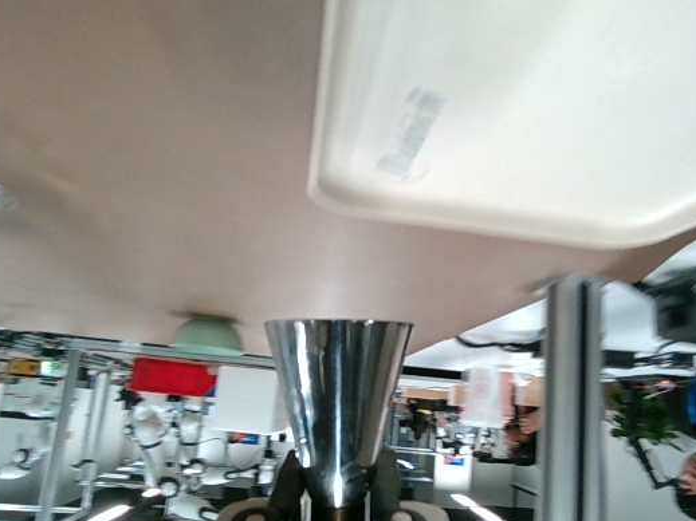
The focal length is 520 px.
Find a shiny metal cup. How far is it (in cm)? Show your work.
Position in the image: (337, 366)
Edge pixels: (338, 320), (338, 508)
Span in the image = 508 − 320 = 188 px
Actual span ≈ 4.9 cm
Depth = focal length × actual span / span in the image = 520 × 4.9 / 188 = 13.6 cm
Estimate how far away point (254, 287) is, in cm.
65.0
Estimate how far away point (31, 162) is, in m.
0.329
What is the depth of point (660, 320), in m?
0.475
